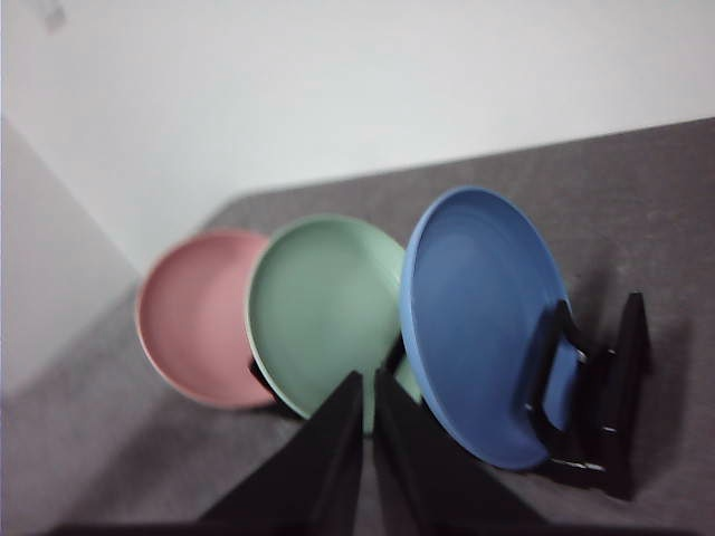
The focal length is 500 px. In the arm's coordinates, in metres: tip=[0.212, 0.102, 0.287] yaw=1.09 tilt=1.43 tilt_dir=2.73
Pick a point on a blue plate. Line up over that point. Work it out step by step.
Blue plate: at (486, 318)
Spot straight below the gripper: below the picture
Offset right in the picture ≈ 0.024 m
Offset up in the picture ≈ 0.220 m
Picture right, in the arm's axes = (cos(yaw), sin(yaw)) = (cos(1.09), sin(1.09)) = (0.462, 0.887)
Picture up, in the arm's axes = (-sin(yaw), cos(yaw)) = (-0.887, 0.462)
Move = offset right × picture right + offset up × picture up = 0.024 × (0.462, 0.887) + 0.220 × (-0.887, 0.462) = (-0.184, 0.123) m
Target = tip + move = (0.212, 0.102) + (-0.184, 0.123) = (0.028, 0.225) m
Length of the move = √((-0.184)² + 0.123²) = 0.221 m
Lined up before the move (within 0.02 m)? 0.221 ≥ 0.02, so no
